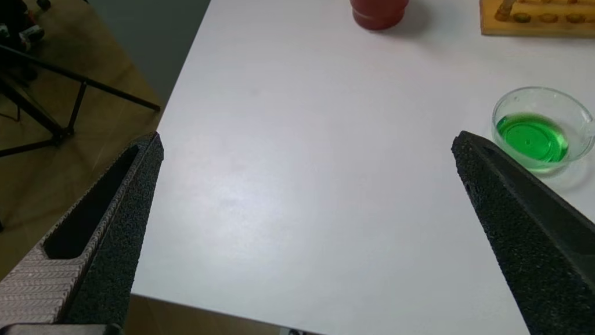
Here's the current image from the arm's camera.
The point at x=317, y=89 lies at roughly 46.8 centimetres from the camera.
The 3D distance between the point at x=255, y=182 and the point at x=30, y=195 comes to 139.0 centimetres.
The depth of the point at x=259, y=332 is 109.8 centimetres.
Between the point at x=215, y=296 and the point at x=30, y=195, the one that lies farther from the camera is the point at x=30, y=195.
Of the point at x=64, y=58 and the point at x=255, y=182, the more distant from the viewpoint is the point at x=64, y=58.
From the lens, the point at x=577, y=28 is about 45.1 centimetres away.
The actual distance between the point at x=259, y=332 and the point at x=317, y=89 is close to 86.6 centimetres.
